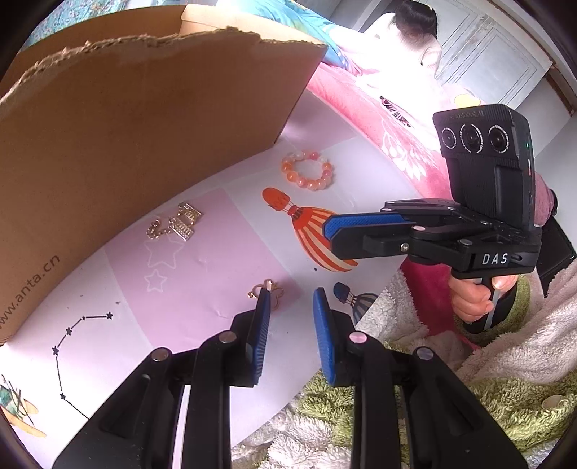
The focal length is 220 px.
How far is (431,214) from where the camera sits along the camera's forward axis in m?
0.13

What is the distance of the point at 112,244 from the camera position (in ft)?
0.33

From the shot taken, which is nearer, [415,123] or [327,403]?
[327,403]

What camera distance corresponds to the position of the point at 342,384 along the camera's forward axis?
0.203 feet

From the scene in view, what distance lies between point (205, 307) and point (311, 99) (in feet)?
0.97

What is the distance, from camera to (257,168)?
0.17m

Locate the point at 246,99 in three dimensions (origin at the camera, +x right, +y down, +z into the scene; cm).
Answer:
(-2.4, -8.3, 10.7)

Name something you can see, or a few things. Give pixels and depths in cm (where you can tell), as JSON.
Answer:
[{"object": "beaded bracelet", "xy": [308, 170]}, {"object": "pink printed mat", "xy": [202, 285], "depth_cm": 11.6}, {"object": "small gold charm", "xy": [279, 293], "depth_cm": 13.4}, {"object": "cardboard box", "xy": [144, 119], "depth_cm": 6.6}]

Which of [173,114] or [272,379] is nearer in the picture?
[173,114]

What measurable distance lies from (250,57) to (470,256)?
5.54 inches

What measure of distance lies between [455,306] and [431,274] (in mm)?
115

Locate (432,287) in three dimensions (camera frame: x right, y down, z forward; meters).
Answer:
(0.196, 0.060, 0.253)

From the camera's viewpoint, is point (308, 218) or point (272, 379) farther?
point (308, 218)

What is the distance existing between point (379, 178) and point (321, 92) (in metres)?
0.19

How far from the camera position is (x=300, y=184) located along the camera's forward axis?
179 millimetres

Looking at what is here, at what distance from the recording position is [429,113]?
37.7 centimetres

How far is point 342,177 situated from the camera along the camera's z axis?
209 mm

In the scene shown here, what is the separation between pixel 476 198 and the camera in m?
0.12
